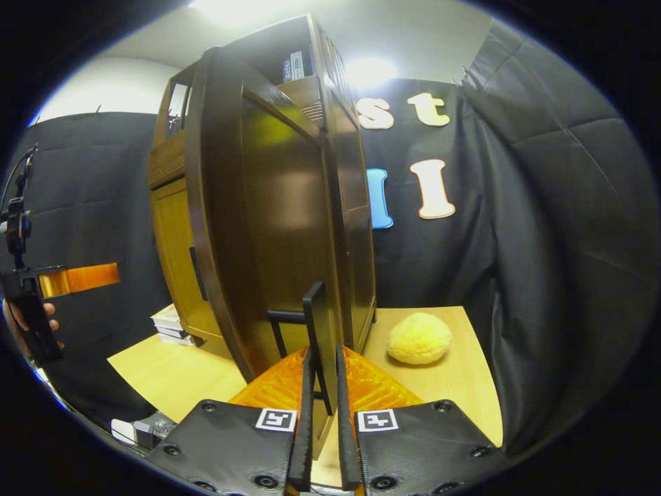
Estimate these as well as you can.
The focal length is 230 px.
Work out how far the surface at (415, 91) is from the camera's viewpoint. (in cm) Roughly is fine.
91 cm.
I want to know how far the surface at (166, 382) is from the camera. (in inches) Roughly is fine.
16 in.
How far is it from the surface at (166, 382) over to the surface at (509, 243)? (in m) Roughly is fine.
1.32 m.
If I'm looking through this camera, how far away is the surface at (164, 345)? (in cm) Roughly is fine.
61 cm.
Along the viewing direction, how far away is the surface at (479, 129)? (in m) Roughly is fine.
0.78 m.
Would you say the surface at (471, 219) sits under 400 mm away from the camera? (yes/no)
No.
